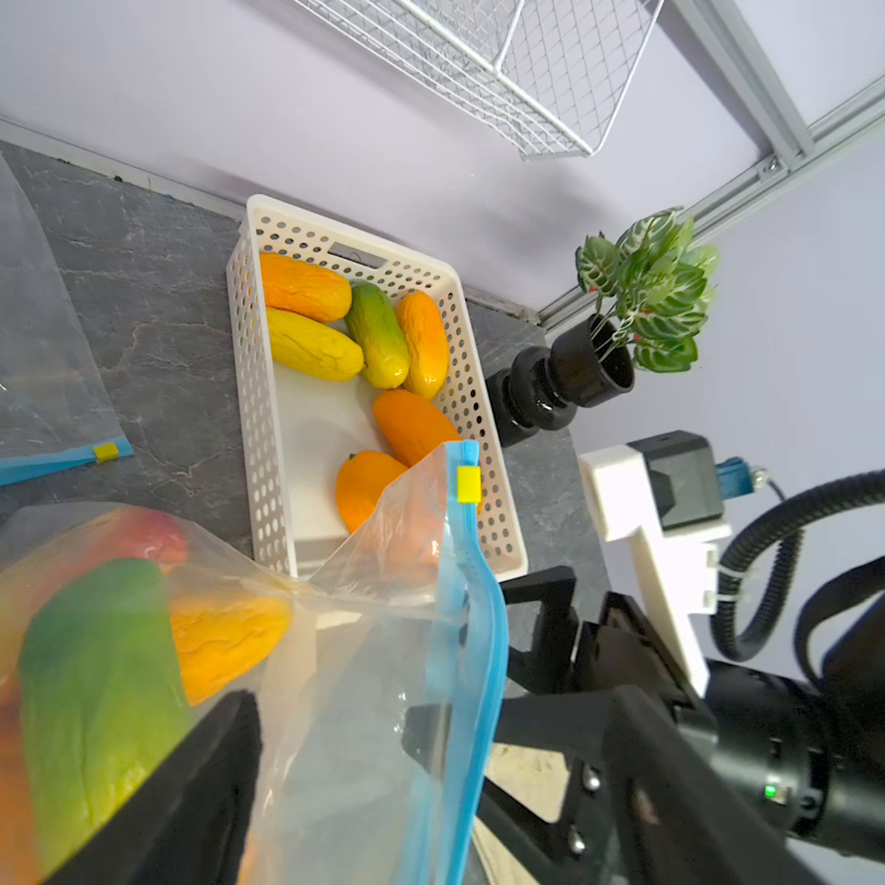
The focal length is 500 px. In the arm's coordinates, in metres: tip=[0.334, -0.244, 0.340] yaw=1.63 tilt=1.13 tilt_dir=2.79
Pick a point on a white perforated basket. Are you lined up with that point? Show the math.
White perforated basket: at (309, 422)
Where the gripper would land, going straight down: (95, 729)
Gap right in the image ≈ 0.113 m
Gap up in the image ≈ 0.245 m
Image right, in the arm's axes = (cos(yaw), sin(yaw)) = (cos(1.63), sin(1.63)) = (-0.059, 0.998)
Image up, in the arm's axes = (-sin(yaw), cos(yaw)) = (-0.998, -0.059)
Move = gap right · image right + gap up · image up = 0.113 · (-0.059, 0.998) + 0.245 · (-0.998, -0.059) = (-0.251, 0.098) m
New position = tip + move = (0.334, -0.244) + (-0.251, 0.098) = (0.083, -0.146) m
Length of the move = √((-0.251)² + 0.098²) = 0.269 m
Lined up (within 0.02 m)? 0.269 ≥ 0.02, so no
